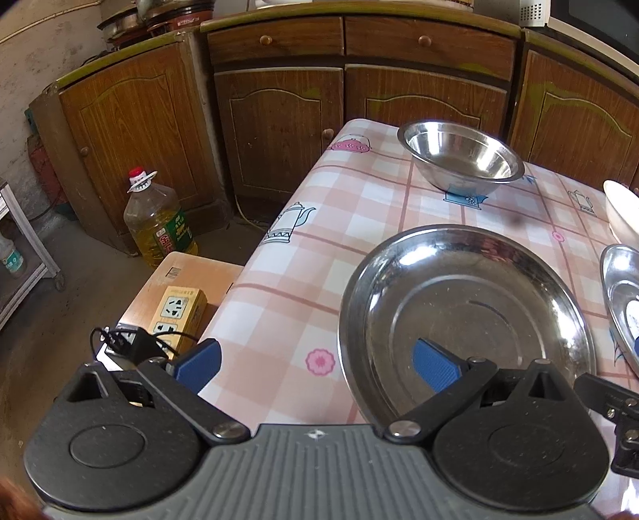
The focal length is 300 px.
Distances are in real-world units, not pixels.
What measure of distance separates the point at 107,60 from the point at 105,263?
745 mm

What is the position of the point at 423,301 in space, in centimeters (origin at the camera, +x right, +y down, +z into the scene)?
(8.3, 2.2, 22.5)

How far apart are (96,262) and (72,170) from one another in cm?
39.3

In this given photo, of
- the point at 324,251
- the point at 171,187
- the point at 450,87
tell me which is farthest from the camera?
the point at 171,187

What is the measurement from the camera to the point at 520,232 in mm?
281

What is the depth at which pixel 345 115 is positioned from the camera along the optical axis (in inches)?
25.09

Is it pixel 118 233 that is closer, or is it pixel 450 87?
pixel 450 87

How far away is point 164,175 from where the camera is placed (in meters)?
0.79

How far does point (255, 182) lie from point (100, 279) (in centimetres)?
67.9

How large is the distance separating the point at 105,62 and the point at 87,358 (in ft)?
2.83

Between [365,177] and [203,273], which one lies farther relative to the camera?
[203,273]

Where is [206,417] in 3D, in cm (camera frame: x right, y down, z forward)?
(-2.8, 3.6, 6.5)

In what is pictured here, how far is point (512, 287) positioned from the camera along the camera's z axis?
0.22 m

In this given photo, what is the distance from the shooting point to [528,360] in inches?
7.33

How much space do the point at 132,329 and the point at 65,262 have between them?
3.871 ft

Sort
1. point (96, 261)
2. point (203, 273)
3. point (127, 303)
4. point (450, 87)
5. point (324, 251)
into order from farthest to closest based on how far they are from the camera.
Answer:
point (96, 261) > point (127, 303) > point (450, 87) > point (203, 273) > point (324, 251)

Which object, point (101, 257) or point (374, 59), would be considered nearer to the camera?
point (374, 59)

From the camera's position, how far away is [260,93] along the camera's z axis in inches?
25.86

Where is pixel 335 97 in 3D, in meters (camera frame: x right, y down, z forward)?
(0.041, -0.406, 0.607)

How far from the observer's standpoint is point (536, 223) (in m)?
0.29

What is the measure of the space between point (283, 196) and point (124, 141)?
51.8cm

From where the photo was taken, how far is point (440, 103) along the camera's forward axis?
0.54m

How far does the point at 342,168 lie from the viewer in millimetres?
361
